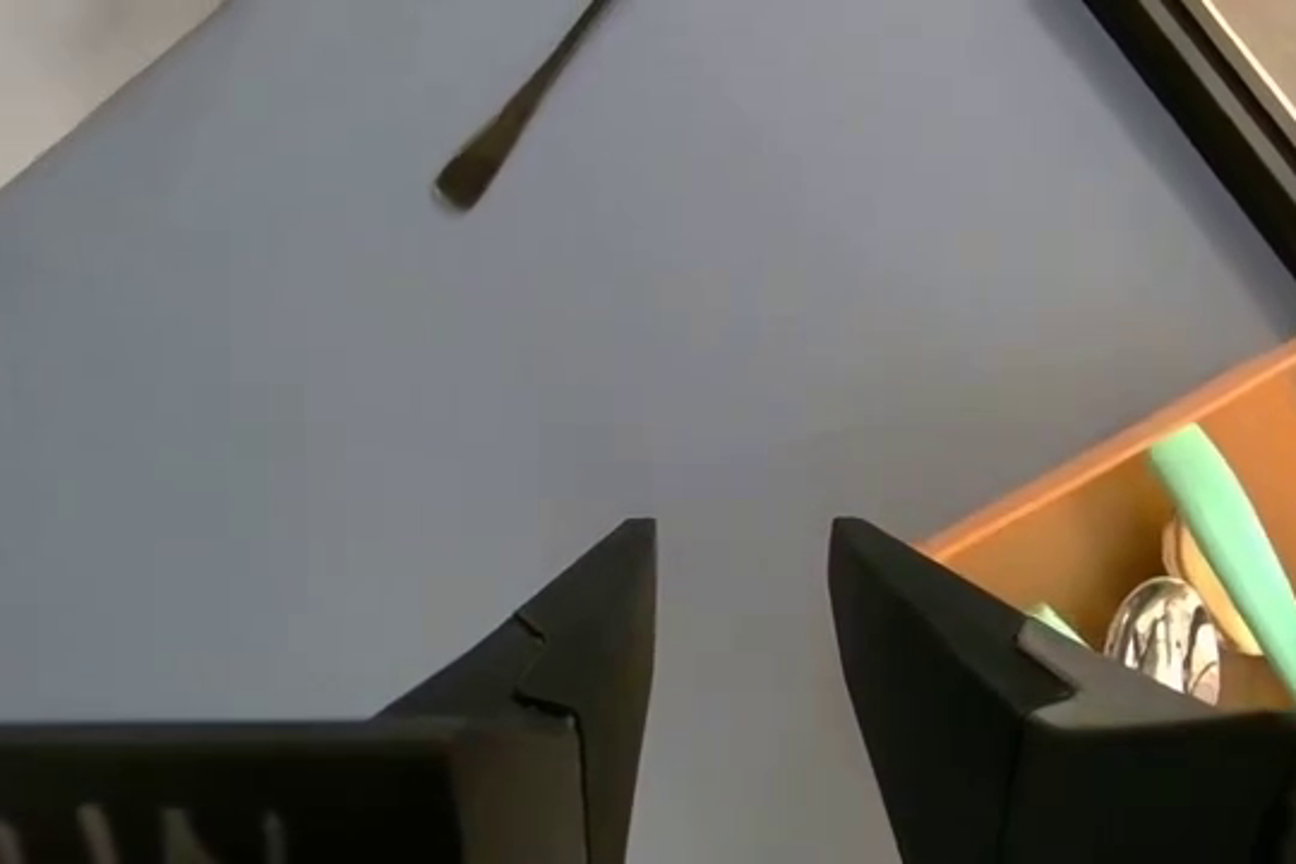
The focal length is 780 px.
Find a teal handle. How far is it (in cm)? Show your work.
Pixel: (1189, 464)
Opposite edges: (1225, 585), (1274, 556)
Apparent size = √((1274 − 1225)² + (585 − 556)²) = 57 px
Real size ≈ 1.8 cm
Distance = focal length × real size ÷ apparent size = 780 × 1.8 ÷ 57 = 24.6 cm
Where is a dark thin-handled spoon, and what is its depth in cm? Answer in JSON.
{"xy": [464, 178], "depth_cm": 28.1}
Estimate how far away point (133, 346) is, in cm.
27.1
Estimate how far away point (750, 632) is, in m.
0.263
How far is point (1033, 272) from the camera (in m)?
0.280
